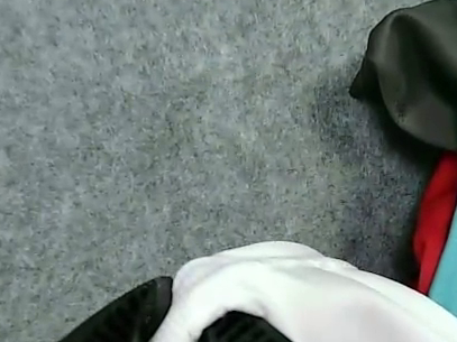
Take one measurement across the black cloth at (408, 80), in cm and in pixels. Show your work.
True span ≈ 3.9 cm
Opposite edges: (406, 133), (412, 7)
Apparent span = √((412 - 406)² + (133 - 7)²) = 126 px
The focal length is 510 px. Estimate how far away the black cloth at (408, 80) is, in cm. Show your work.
Distance from the camera = focal length × true span / apparent span = 510 × 3.9 / 126 = 15.8 cm
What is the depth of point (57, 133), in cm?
16.9
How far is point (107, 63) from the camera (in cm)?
17.3
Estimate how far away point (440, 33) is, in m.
0.161
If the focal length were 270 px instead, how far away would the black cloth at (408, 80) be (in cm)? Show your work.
Distance from the camera = focal length × true span / apparent span = 270 × 3.9 / 126 = 8.4 cm
